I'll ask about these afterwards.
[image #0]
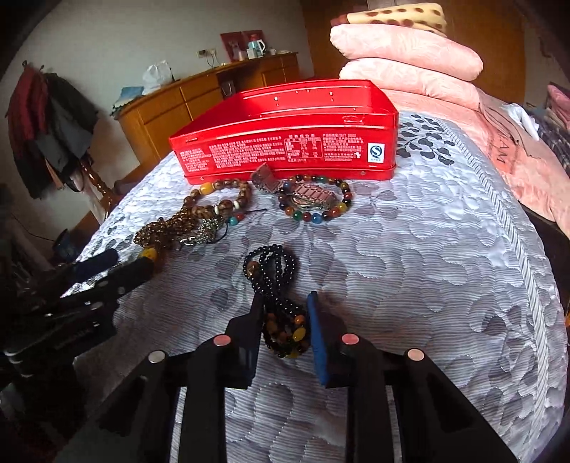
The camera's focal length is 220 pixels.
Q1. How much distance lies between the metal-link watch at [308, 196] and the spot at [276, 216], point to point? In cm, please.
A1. 3.2 centimetres

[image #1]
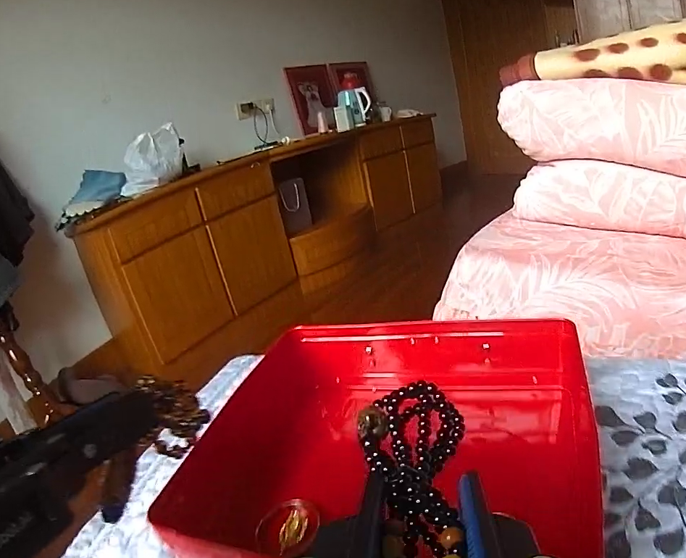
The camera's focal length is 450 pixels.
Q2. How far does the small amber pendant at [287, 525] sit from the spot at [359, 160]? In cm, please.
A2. 219.0 centimetres

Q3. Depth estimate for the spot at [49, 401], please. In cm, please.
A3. 129.6 centimetres

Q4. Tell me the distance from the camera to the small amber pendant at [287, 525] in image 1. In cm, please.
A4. 26.3 centimetres

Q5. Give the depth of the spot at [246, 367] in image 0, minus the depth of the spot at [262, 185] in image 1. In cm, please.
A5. -178.3 centimetres

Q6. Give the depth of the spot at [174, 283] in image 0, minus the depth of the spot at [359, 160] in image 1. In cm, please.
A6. -215.0 centimetres

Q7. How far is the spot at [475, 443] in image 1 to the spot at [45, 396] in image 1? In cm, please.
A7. 155.5 centimetres

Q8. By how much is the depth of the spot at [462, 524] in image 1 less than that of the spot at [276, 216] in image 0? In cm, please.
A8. 9.0 centimetres

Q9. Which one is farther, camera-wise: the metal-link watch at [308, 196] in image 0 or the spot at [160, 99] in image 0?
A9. the spot at [160, 99] in image 0

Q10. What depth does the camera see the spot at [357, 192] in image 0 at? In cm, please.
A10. 18.4 centimetres

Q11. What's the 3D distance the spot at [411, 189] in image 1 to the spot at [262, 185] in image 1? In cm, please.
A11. 111.4 centimetres

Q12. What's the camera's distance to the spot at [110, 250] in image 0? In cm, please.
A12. 16.4 centimetres

